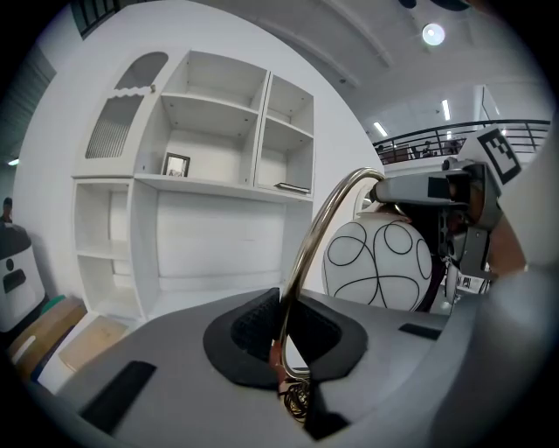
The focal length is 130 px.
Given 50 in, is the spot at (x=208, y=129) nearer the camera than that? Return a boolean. True
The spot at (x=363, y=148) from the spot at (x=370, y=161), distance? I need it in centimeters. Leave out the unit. 20.3
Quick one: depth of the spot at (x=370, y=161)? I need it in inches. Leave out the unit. 54.1
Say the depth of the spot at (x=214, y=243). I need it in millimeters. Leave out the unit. 628
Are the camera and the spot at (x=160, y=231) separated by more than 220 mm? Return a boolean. True
